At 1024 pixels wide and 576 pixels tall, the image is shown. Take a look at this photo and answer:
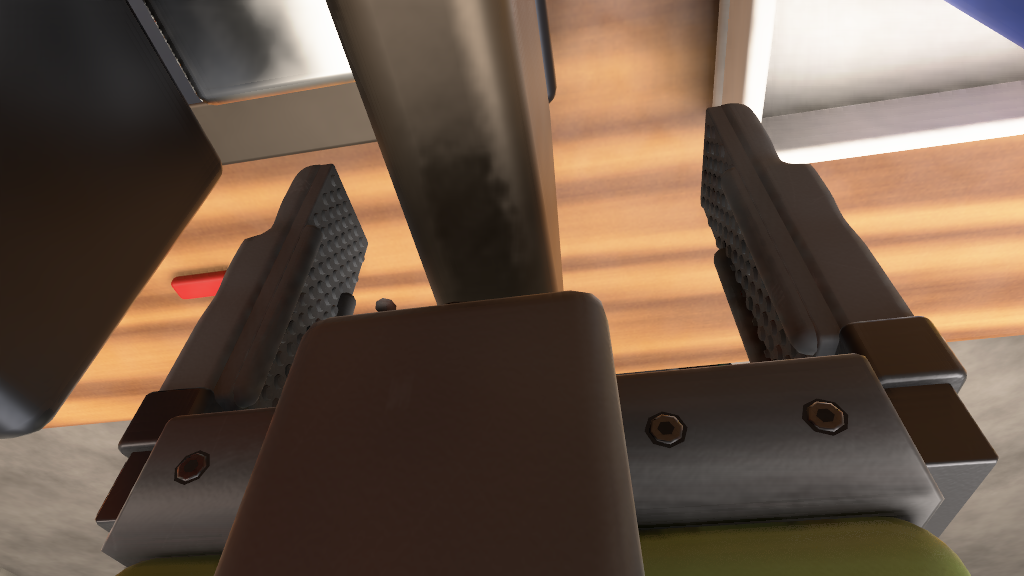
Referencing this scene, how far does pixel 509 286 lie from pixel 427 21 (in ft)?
0.15

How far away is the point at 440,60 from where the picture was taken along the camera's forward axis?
0.253 ft

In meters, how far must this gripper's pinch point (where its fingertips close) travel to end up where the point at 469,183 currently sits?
0.07

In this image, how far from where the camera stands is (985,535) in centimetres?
247.2

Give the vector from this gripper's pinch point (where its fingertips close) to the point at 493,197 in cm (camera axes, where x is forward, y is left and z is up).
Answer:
(-6.3, 0.5, -1.4)

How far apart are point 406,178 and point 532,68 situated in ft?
0.14

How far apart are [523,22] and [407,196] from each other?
0.126ft

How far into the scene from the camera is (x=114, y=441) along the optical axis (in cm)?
204.8

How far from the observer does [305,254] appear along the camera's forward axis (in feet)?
0.41

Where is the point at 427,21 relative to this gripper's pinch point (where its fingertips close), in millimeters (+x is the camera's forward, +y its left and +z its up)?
(-82, 13, 5)

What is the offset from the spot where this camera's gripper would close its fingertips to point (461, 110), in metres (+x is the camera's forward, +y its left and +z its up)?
(-0.074, 0.010, -0.003)

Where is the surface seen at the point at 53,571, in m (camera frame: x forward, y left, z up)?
(2.880, 2.286, -1.414)

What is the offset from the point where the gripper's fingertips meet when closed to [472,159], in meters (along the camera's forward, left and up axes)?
(-0.068, 0.008, -0.009)

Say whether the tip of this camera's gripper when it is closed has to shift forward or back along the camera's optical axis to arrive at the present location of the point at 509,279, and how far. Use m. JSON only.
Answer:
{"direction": "back", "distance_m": 0.051}

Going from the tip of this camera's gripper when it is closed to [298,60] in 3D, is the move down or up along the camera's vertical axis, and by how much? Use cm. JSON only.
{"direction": "up", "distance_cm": 4.9}

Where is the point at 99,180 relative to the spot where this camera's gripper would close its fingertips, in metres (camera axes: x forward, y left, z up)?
(0.014, 0.124, 0.003)

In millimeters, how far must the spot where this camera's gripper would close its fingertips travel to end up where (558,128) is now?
185

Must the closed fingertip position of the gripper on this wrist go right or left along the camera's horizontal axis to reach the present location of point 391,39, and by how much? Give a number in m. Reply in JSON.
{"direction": "left", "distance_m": 0.018}

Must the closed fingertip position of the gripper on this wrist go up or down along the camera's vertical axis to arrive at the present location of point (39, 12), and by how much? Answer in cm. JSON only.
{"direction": "up", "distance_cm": 4.6}

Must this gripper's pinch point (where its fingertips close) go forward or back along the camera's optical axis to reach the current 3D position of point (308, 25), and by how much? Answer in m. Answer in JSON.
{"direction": "forward", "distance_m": 0.035}
